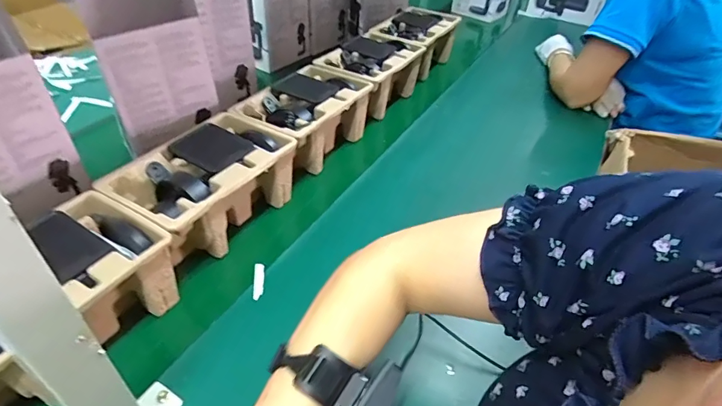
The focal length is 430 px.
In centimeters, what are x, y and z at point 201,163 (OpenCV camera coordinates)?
(-21.3, -5.3, 57.1)

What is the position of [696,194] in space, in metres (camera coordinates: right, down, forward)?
(0.175, -0.004, 0.222)

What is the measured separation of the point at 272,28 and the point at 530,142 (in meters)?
0.638

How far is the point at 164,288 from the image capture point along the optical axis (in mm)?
490

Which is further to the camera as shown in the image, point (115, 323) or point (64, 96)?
point (64, 96)

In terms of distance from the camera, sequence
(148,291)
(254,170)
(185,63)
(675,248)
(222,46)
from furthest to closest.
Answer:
(222,46)
(185,63)
(254,170)
(148,291)
(675,248)

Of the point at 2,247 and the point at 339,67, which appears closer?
the point at 2,247

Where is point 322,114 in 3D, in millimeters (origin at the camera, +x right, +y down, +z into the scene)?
(-62, -143, 685)

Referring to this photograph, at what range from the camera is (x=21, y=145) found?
0.545 metres

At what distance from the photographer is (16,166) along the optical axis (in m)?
0.550

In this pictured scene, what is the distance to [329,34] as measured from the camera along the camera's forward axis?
117.2 centimetres

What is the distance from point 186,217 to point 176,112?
263 millimetres

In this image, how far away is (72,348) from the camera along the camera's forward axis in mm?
291

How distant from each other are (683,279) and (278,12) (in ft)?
3.233

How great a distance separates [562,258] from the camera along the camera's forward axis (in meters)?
0.257

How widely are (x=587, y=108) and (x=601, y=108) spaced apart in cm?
2.6

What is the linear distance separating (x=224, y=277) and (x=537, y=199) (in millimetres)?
445

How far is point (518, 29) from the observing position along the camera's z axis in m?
1.321

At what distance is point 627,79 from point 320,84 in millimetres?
631

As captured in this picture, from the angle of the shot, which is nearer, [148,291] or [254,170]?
[148,291]

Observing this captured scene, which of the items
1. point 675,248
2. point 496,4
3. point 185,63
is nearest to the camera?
point 675,248

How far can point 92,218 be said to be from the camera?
0.479 m

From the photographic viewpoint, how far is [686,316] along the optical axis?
0.657 ft
